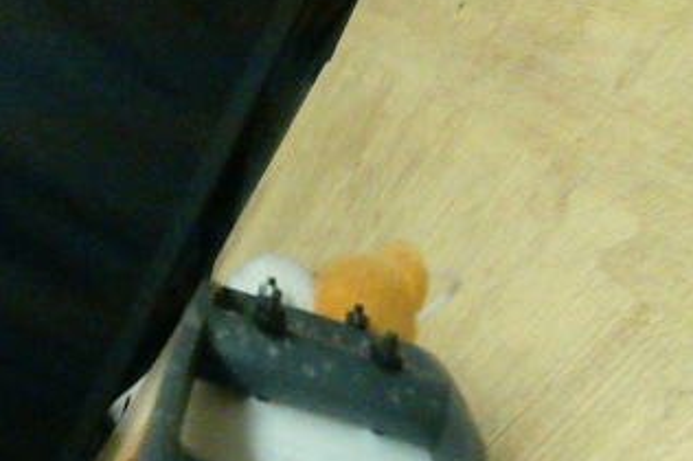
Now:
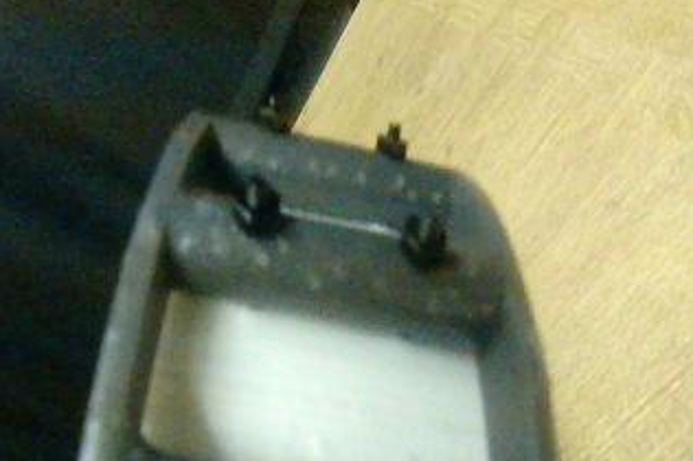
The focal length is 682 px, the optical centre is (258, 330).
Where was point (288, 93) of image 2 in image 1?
[255, 153]
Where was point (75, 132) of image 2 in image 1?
[54, 191]
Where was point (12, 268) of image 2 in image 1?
out of view
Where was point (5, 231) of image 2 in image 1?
out of view
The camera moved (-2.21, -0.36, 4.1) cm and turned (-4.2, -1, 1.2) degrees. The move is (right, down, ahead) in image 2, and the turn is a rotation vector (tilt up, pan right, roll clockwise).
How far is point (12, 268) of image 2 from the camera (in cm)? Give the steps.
Same point in image 1: out of view, so can't triangulate
Depth: about 52.1 cm
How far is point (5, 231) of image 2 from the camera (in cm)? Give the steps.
Same point in image 1: out of view, so can't triangulate
Depth: about 50.7 cm
